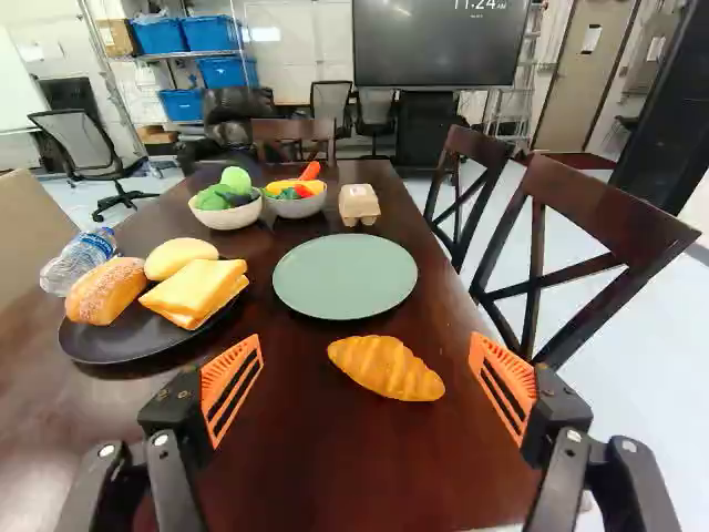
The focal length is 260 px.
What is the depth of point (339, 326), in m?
0.389
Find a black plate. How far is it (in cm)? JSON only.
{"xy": [95, 347], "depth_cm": 35.2}
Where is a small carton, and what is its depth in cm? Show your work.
Position in the image: (357, 205)
Opposite edges: (338, 206), (379, 203)
Apparent size = √((379 - 338)² + (206 - 203)²) = 41 px
Physical size ≈ 9.7 cm
Distance = focal length × physical size / apparent size = 260 × 9.7 / 41 = 61.5 cm
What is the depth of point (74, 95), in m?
3.266
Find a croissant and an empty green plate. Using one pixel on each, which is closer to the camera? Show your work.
Croissant: at (387, 368), depth ≈ 28.6 cm
Empty green plate: at (346, 289), depth ≈ 44.7 cm
Comparison: 28.6 < 44.7
Closer to the camera: croissant
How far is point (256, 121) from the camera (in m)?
1.104
